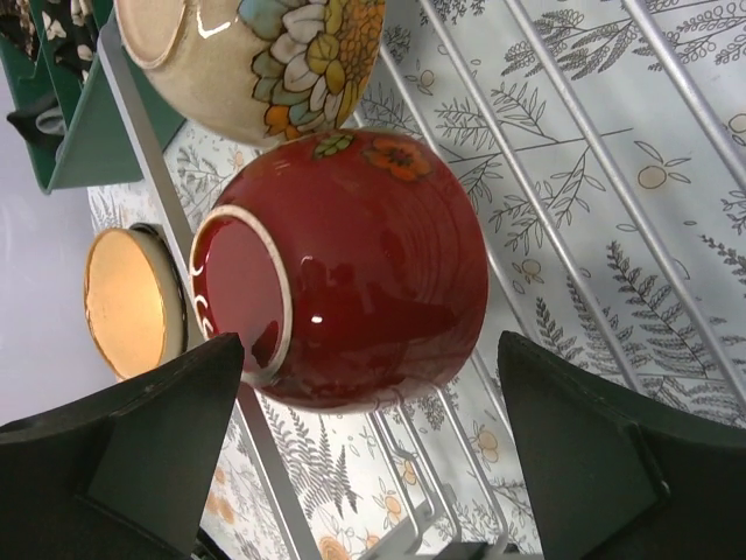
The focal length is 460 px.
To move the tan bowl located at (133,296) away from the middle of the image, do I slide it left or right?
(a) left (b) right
a
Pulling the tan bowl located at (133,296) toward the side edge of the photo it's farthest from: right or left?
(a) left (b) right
b
